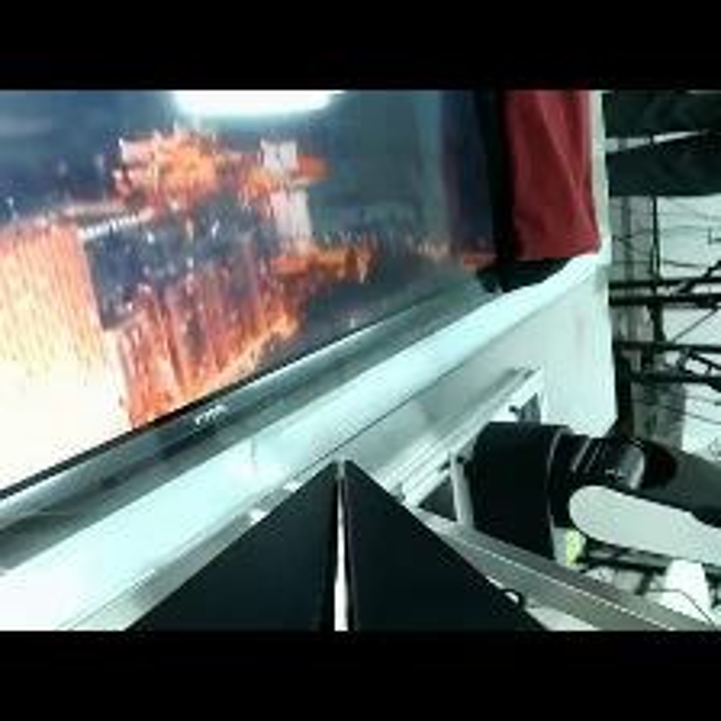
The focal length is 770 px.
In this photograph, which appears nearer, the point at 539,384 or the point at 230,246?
the point at 230,246

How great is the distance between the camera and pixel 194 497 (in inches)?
16.62

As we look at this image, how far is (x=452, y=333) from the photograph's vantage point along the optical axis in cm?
68.8

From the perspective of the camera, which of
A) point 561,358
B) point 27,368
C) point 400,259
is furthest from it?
point 561,358

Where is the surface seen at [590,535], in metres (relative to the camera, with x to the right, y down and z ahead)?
(0.208, 0.133, 0.632)

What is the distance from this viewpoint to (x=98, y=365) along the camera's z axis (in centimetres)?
37.1

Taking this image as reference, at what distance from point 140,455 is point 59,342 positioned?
0.246 ft

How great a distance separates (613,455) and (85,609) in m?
0.429

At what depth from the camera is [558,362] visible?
3.091 feet

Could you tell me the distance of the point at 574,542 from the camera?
722mm

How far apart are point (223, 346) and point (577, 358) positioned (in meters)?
0.675

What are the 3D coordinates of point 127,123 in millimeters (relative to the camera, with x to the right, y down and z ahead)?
(-102, -122, 379)

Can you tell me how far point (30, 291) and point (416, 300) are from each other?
0.361m

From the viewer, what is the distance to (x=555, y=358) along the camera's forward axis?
0.929 m

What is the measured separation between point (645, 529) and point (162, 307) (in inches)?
16.31

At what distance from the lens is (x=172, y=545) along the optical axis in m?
0.409

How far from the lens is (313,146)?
0.509 metres

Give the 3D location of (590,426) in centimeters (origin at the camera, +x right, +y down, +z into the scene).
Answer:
(34.7, 7.3, 105.6)

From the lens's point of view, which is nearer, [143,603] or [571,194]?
[143,603]

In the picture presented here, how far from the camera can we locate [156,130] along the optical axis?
395mm

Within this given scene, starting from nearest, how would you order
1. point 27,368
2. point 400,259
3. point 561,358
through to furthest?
point 27,368
point 400,259
point 561,358

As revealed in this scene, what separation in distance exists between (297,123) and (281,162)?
0.103 feet

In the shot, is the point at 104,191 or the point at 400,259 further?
the point at 400,259
